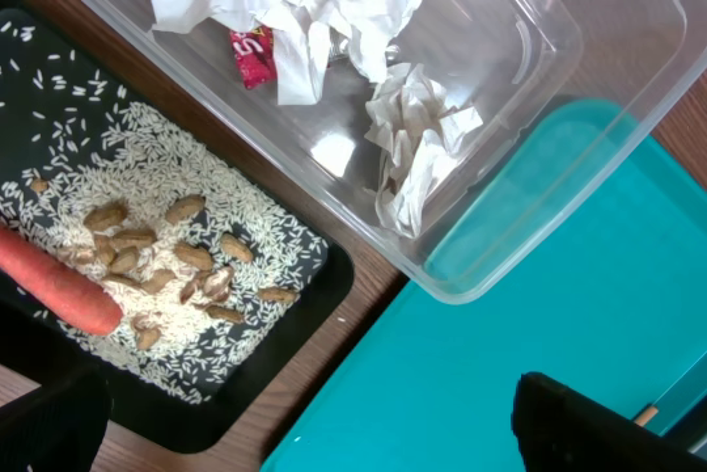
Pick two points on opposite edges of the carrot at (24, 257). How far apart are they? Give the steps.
Real span ≈ 2.3 cm
Opposite edges: (12, 277), (32, 245)
Span in pixels = √((32 - 12)² + (277 - 245)²) = 38 px
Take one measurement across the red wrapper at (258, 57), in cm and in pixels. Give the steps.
Real span ≈ 2.0 cm
Opposite edges: (236, 61), (272, 55)
Span in pixels = √((272 - 236)² + (61 - 55)²) = 36 px
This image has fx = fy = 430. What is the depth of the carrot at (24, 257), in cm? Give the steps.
Depth = focal length × real span / span in pixels = 430 × 2.3 / 38 = 26.0 cm
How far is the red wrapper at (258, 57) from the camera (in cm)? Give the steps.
Depth = focal length × real span / span in pixels = 430 × 2.0 / 36 = 23.9 cm
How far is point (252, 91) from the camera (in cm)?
26.4
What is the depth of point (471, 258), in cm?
23.0
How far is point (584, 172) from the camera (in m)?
0.207
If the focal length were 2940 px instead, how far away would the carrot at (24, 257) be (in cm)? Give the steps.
Depth = focal length × real span / span in pixels = 2940 × 2.3 / 38 = 177.9 cm
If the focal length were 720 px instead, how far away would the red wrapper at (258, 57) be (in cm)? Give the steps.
Depth = focal length × real span / span in pixels = 720 × 2.0 / 36 = 40.0 cm
